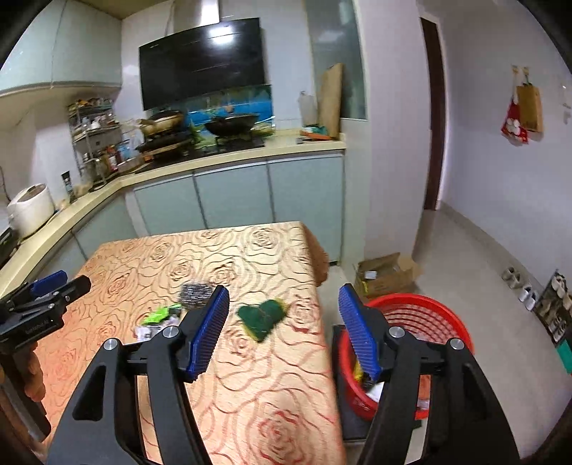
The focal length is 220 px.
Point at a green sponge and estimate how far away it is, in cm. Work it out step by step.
Pixel: (263, 317)
Endpoints: (250, 304), (275, 327)
Apparent size = √((275 - 250)² + (327 - 304)²) = 34 px
Physical size ≈ 4.6 cm
Depth = focal length × physical size / apparent size = 220 × 4.6 / 34 = 29.8 cm
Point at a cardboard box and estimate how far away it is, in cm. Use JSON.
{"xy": [386, 274], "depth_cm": 99.2}
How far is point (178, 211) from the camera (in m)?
1.047
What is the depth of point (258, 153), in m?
0.967
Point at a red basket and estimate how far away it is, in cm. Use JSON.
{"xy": [429, 315], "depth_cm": 29.0}
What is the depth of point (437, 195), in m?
1.881
